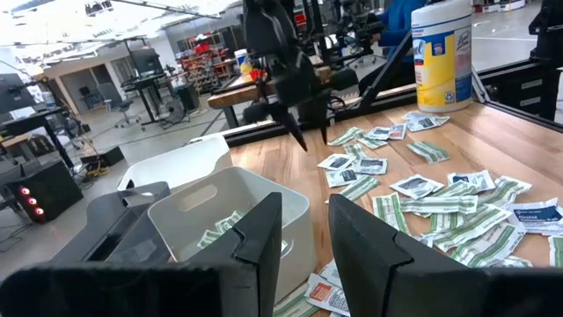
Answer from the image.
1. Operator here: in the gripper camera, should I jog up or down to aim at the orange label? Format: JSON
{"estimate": "down"}
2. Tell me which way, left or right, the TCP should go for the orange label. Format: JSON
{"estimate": "right"}
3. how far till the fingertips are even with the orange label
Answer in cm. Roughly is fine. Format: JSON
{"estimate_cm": 13}
